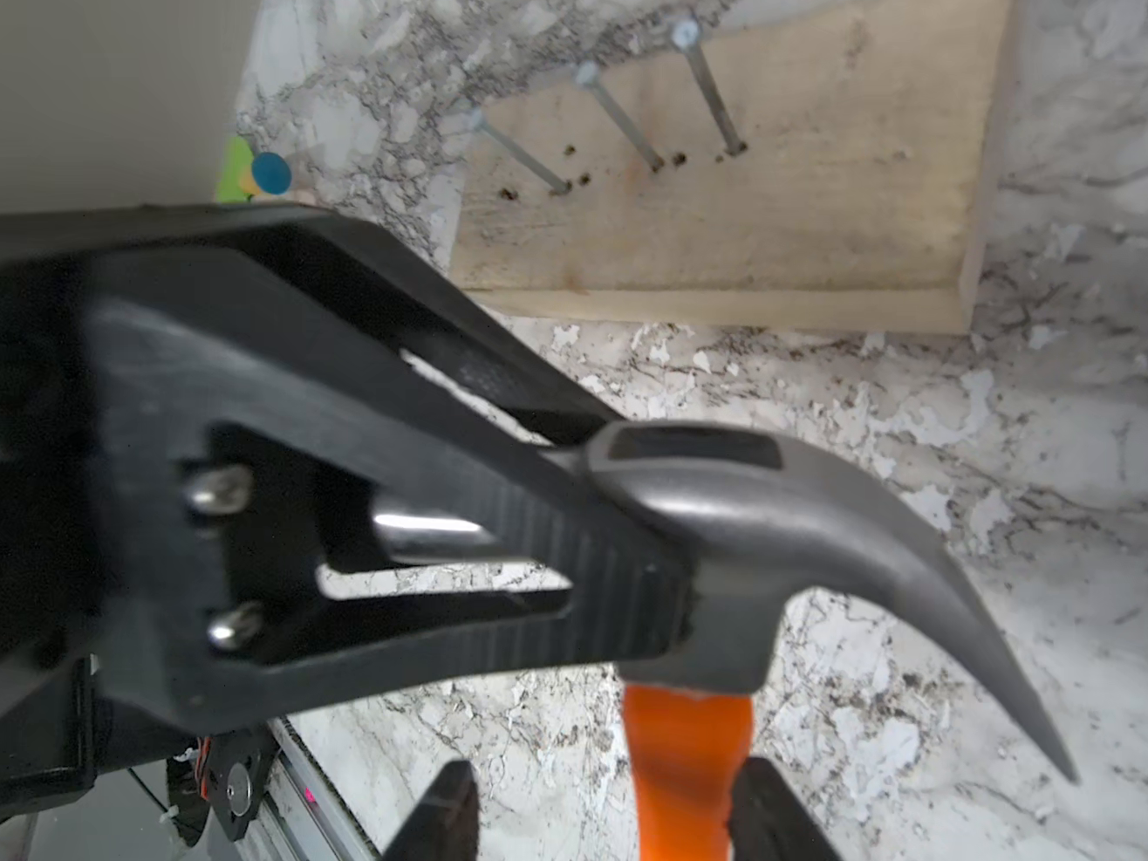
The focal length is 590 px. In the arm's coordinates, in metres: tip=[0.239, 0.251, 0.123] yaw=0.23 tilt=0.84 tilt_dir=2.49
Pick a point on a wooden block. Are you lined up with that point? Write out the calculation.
Wooden block: pixel (821, 230)
Going straight down, the gripper lands at: (805, 677)
Gap right in the picture: about 0.021 m
Gap up in the picture: about 0.122 m
Picture right, in the arm's axes = (cos(yaw), sin(yaw)) = (cos(0.23), sin(0.23)) = (0.974, 0.228)
Picture up, in the arm's axes = (-sin(yaw), cos(yaw)) = (-0.228, 0.974)
Move = gap right * picture right + gap up * picture up = 0.021 * (0.974, 0.228) + 0.122 * (-0.228, 0.974) = (-0.007, 0.124) m
Target = tip + move = (0.239, 0.251) + (-0.007, 0.124) = (0.232, 0.375) m
Length of the move = sqrt((-0.007)^2 + 0.124^2) = 0.124 m
Lined up (within 0.02 m)? 0.124 >= 0.02, so no
